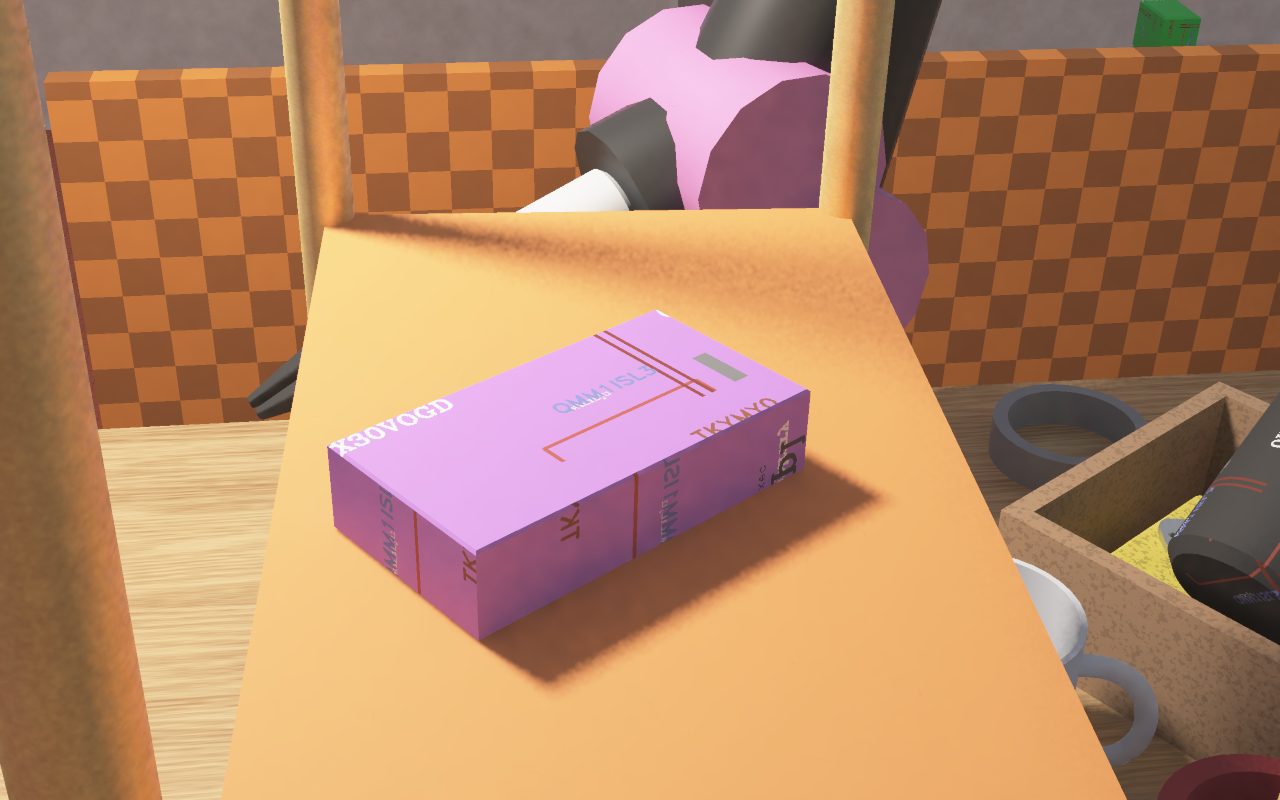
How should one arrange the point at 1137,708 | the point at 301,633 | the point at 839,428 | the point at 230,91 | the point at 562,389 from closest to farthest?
the point at 301,633 < the point at 562,389 < the point at 839,428 < the point at 1137,708 < the point at 230,91

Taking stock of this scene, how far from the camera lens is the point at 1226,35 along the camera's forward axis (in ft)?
12.468

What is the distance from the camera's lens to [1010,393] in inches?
39.60

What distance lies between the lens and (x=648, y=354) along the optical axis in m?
0.464

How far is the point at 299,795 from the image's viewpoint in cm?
35.0

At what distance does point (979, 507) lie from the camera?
45.0cm

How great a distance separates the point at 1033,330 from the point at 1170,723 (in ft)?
1.632

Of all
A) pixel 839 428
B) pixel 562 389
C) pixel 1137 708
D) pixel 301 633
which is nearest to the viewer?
pixel 301 633

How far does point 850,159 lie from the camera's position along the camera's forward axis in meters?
0.600

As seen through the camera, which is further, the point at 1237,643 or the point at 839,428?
the point at 1237,643

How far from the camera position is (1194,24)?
309.2cm

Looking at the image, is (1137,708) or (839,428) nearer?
(839,428)

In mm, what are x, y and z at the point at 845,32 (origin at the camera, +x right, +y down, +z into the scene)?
(73, -131, 578)

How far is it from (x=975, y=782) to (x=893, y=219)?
19.42 inches

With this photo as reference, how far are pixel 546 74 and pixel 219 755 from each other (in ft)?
1.668

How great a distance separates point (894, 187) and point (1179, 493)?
326 millimetres

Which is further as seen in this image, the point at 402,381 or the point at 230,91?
the point at 230,91

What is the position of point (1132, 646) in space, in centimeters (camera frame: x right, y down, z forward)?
(23.4, 11.7, 77.2)

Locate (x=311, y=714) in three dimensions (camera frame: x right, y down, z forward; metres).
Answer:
(-0.075, 0.072, 0.372)

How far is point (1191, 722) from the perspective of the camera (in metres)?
0.760

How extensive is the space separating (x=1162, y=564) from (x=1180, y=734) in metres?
0.087

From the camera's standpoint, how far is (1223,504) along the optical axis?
0.734 m

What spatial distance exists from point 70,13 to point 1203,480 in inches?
108.97
